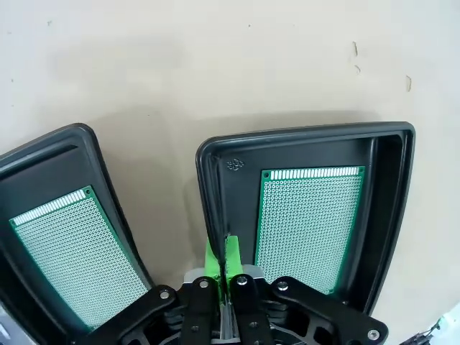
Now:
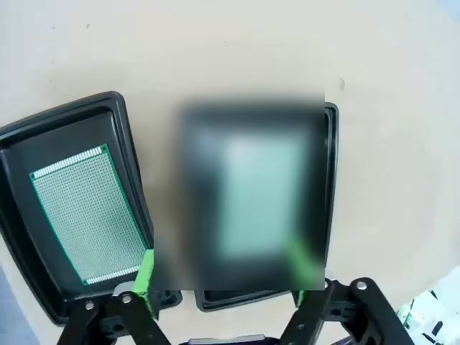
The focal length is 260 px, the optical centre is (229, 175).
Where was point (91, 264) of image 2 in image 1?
[94, 310]
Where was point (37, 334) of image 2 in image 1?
out of view
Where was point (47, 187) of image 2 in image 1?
[31, 234]
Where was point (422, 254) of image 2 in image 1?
out of view
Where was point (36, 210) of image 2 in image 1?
[25, 257]
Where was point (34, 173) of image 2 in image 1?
[15, 219]
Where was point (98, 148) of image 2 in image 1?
[81, 191]
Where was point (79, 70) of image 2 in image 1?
[45, 89]
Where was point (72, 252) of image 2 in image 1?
[71, 299]
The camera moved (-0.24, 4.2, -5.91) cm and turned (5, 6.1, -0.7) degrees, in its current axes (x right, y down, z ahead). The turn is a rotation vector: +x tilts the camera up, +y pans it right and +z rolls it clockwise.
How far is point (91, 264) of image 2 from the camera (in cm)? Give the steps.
Match in image 1: (94, 310)
Lens distortion: too large to triangulate
Depth ≈ 21.2 cm
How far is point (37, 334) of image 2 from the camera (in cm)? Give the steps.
Match in image 1: out of view, so can't triangulate
Depth ≈ 21.1 cm
